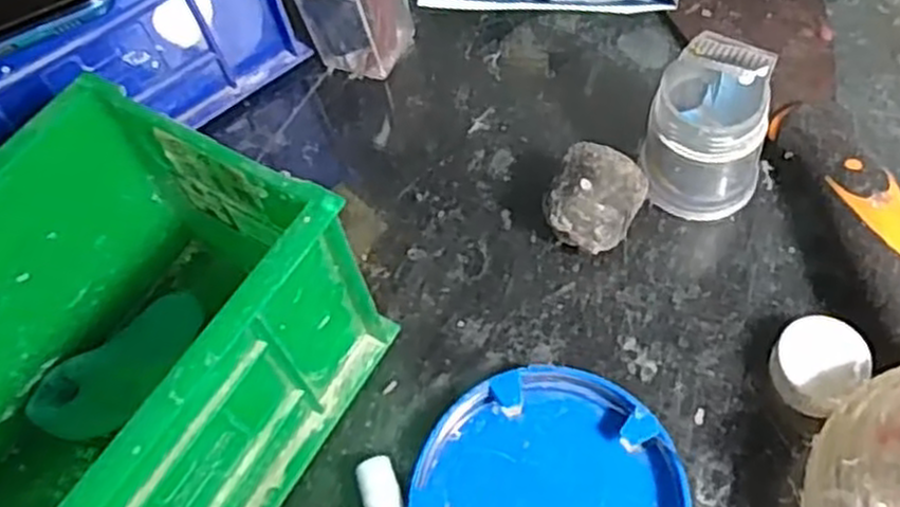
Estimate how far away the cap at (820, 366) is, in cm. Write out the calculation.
Opposite edges: (778, 397), (853, 327)
Actual size ~ 3.3 cm
Size in the image = sqrt((853 - 778)**2 + (397 - 327)**2) = 103 px
Focal length ~ 820 px
Depth = focal length * actual size / size in the image = 820 * 3.3 / 103 = 26.3 cm
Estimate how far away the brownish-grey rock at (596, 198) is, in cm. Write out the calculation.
Opposite edges: (618, 150), (570, 246)
Actual size ~ 3.9 cm
Size in the image = sqrt((618 - 570)**2 + (246 - 150)**2) = 107 px
Depth = focal length * actual size / size in the image = 820 * 3.9 / 107 = 29.9 cm
